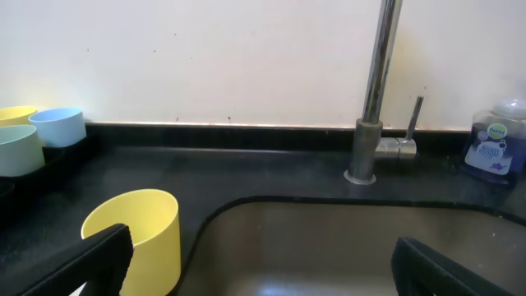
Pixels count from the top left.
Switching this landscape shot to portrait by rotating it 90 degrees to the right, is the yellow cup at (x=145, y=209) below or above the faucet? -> above
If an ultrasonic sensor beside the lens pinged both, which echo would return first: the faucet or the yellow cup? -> the yellow cup
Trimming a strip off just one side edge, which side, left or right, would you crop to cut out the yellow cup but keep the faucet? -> left
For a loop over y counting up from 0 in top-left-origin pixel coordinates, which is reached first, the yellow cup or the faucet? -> the faucet
